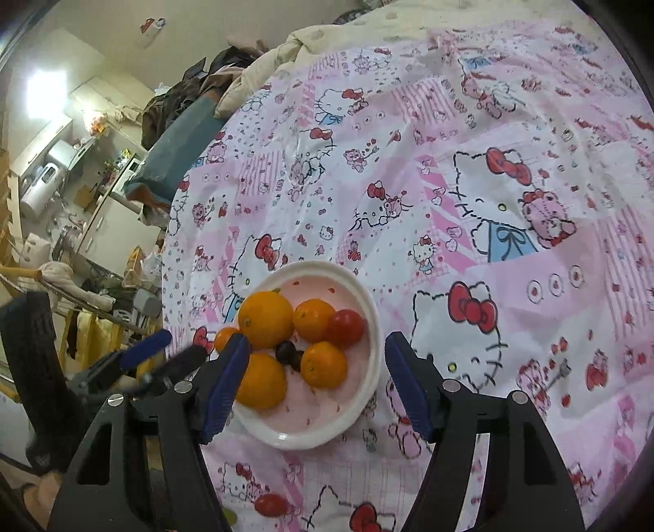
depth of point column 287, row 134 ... 42.7 cm
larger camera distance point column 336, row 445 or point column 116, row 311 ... point column 116, row 311
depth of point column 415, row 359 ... 9.1 cm
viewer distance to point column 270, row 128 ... 47.7 cm
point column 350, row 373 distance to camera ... 21.7 cm
